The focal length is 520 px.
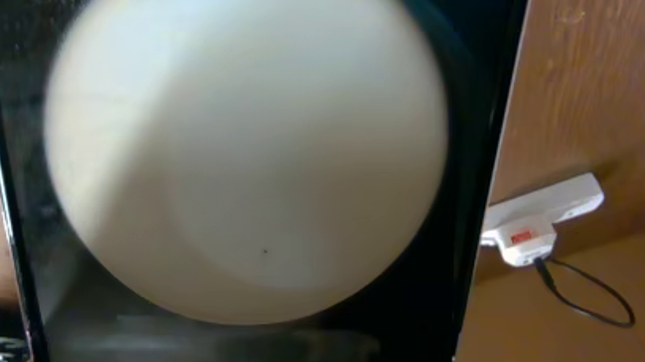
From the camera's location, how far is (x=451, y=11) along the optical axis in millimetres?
70

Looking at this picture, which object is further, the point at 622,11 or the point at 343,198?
the point at 622,11

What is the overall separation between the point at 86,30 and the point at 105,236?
2.9 centimetres

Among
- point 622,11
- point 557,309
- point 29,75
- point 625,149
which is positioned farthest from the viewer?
point 557,309

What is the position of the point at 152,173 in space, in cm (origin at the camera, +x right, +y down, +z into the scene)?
(-2.4, -0.1, 7.1)

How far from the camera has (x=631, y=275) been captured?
33.49 inches

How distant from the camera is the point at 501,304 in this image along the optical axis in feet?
2.895

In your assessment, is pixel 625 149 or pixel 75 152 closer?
pixel 75 152

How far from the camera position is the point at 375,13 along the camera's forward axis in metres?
0.068

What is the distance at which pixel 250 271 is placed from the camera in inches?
3.07

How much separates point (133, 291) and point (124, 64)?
3.5 centimetres

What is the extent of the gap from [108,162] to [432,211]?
0.157 ft

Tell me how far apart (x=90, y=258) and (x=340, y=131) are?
0.043m

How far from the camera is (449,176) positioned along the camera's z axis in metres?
0.077

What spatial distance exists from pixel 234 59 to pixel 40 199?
0.035 m

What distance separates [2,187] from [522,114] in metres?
0.366

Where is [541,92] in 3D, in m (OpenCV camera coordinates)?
(0.140, -0.057, 0.360)

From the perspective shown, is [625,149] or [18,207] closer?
[18,207]

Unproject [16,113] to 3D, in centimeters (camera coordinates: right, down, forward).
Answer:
(-4.2, -1.0, 6.7)

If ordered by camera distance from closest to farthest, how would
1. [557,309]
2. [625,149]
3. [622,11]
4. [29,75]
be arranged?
1. [29,75]
2. [622,11]
3. [625,149]
4. [557,309]

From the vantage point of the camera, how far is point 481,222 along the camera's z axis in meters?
0.082

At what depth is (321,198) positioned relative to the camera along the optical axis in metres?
0.075

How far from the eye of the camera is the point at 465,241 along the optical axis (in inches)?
3.21
